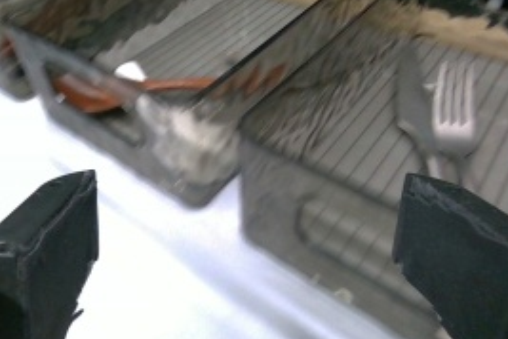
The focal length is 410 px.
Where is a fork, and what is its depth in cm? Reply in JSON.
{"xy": [453, 96], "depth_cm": 27.9}
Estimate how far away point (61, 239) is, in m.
0.075
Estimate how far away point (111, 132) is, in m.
0.241
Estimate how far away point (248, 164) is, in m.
0.172
